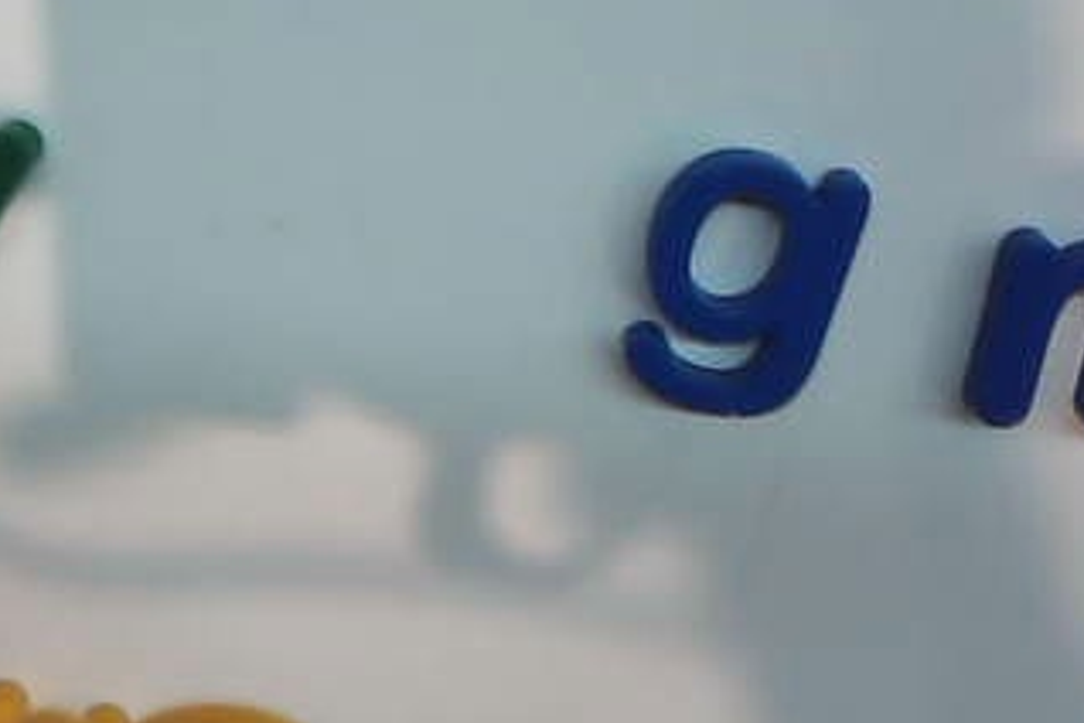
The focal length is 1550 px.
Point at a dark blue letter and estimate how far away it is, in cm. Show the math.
Location: (782, 312)
Edges: (712, 411), (774, 159)
Span in the image = sqrt((774 - 712)**2 + (411 - 159)**2) = 260 px
Real span ~ 3.2 cm
Distance from the camera = focal length * real span / span in the image = 1550 * 3.2 / 260 = 19.1 cm
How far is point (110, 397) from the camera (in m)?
0.20
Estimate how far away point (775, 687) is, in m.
0.20
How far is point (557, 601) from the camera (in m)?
0.20
